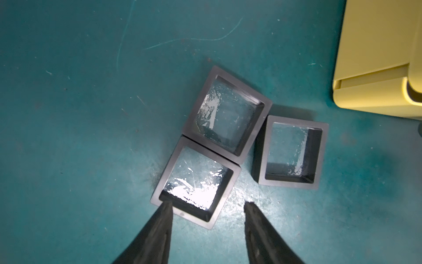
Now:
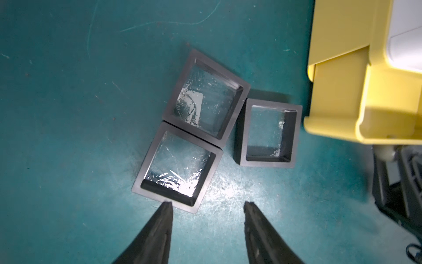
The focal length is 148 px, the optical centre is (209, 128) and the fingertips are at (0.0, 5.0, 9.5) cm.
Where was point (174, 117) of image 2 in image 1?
[193, 132]
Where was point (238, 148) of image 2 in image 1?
[257, 165]
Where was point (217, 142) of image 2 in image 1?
[236, 158]
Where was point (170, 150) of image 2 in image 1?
[187, 163]
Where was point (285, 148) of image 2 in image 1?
[308, 167]
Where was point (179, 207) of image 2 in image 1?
[194, 221]
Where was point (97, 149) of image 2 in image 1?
[121, 158]
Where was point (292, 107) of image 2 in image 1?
[317, 125]
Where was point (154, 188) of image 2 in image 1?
[171, 200]
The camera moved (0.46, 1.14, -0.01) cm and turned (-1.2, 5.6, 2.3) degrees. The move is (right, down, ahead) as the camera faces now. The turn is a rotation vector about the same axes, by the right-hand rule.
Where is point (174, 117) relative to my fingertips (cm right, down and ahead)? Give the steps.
Same point in image 1: (193, 132)
Lens distortion: small, but non-square pixels can throw off triangulation
Depth by eye ≈ 14.5 cm
Right of the camera = (x - centre x) · depth / focal length = (174 - 209) · 14.5 / 148 = -3.4 cm
Down from the camera = (y - centre y) · depth / focal length = (117 - 128) · 14.5 / 148 = -1.1 cm
From the fingertips = (right, down, depth) - fingertips = (-3.4, -1.1, 14.5) - (0.0, 5.0, 9.5) = (-3.4, -6.1, 5.0) cm
Between the fingers? no
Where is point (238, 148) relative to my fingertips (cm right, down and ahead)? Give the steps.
Same point in image 1: (257, 165)
Lens distortion: small
Corrected for the turn = (257, 165) rotated by (1.2, -5.6, -2.3) degrees = (243, 159)
Disparity in y = 159 - 148 = 11 px
Pixels from centre = 159 - 128 = 31 px
Depth = (focal length · move down - pixels from centre · move ahead) / disparity = (148 · 1.14 - 31 · (-0.01)) / 11 = (168.72 - (-0.31)) / 11 = 169.03 / 11 = 15.4 cm
Right of the camera ≈ 3.1 cm
Down from the camera ≈ 1.9 cm
From the fingertips = (right, down, depth) - fingertips = (3.1, 1.9, 15.4) - (0.0, 5.0, 9.5) = (3.1, -3.1, 5.9) cm
Between the fingers? no
